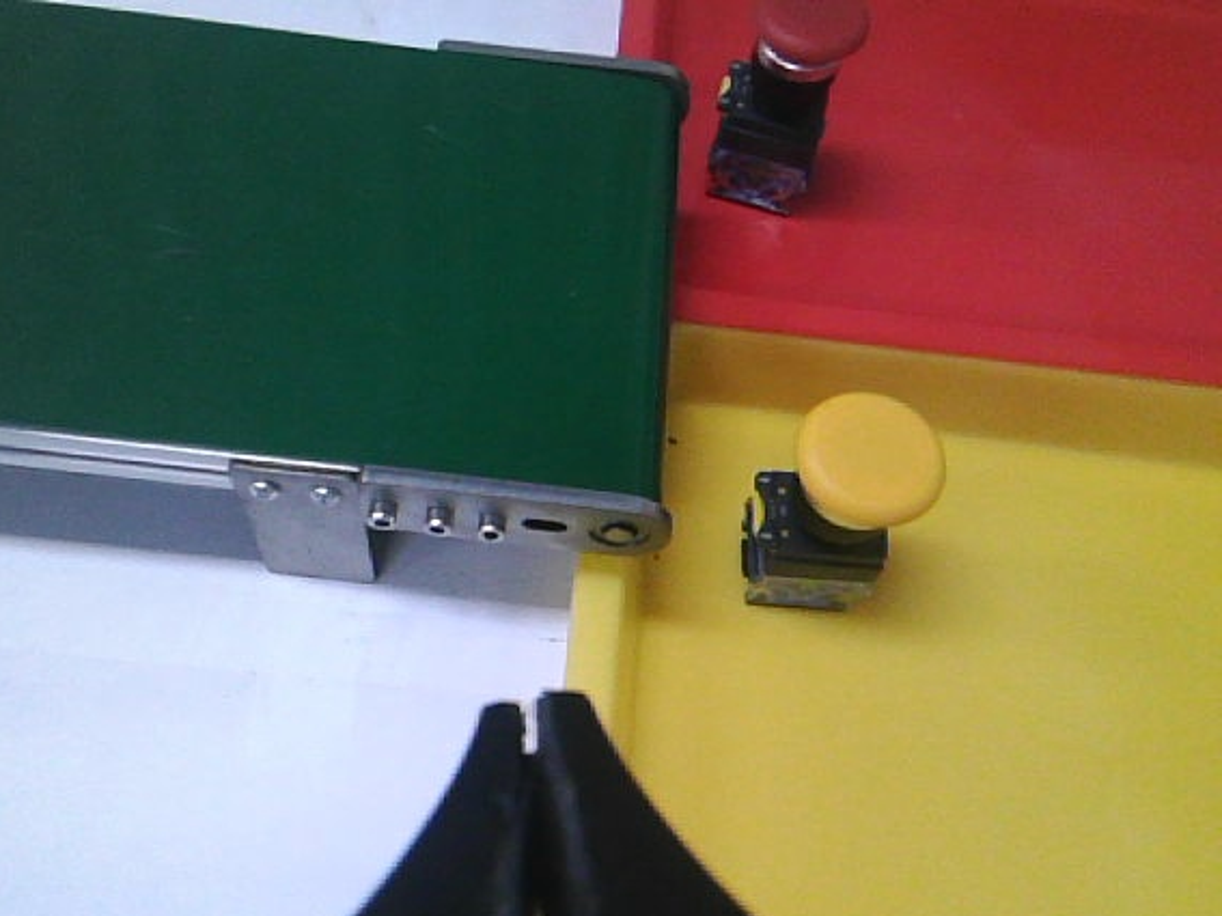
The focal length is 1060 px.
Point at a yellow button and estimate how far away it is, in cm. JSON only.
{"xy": [869, 458], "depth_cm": 26.8}
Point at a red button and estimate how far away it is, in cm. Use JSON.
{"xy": [813, 33], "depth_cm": 33.6}
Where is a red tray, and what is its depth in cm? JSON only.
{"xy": [1014, 203], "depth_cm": 41.1}
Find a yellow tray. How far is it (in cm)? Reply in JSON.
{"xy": [951, 781], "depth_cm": 30.8}
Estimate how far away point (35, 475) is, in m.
0.338
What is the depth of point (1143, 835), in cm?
30.3
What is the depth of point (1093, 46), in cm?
45.3
